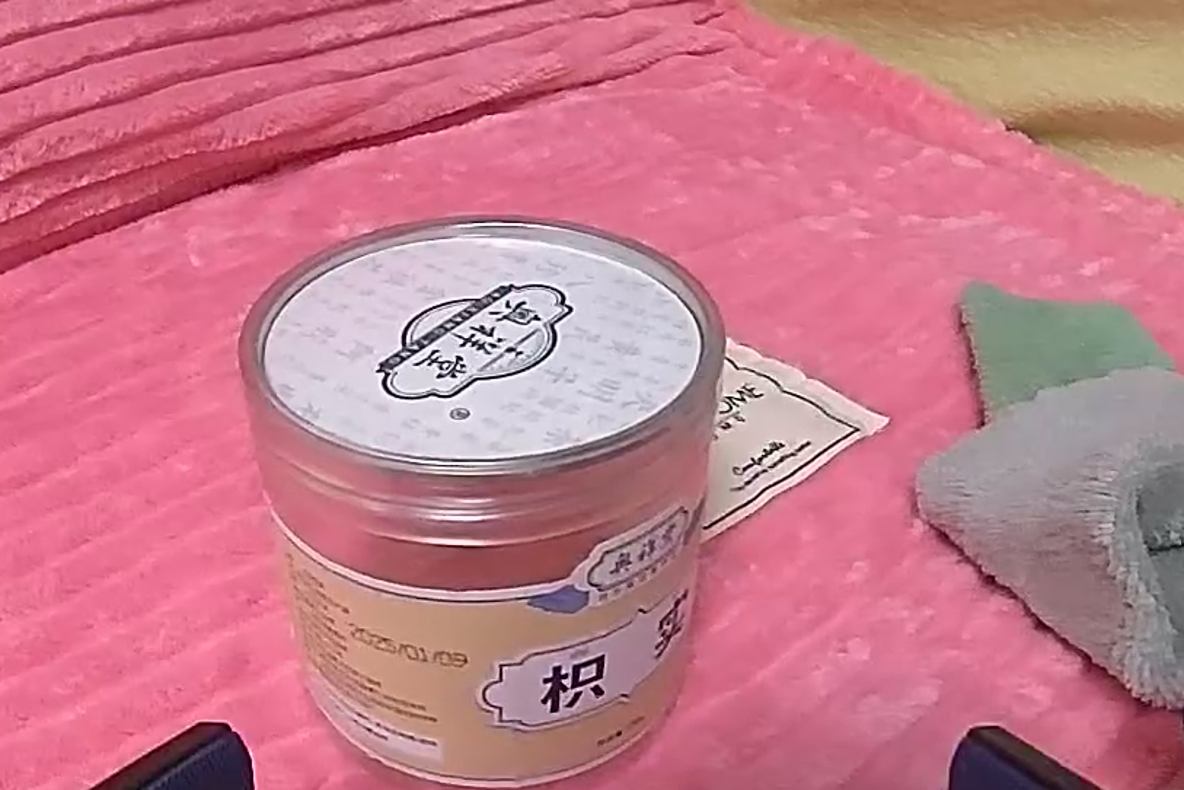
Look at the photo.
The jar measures 7.5 centimeters across.
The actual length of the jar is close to 11.5 centimeters.
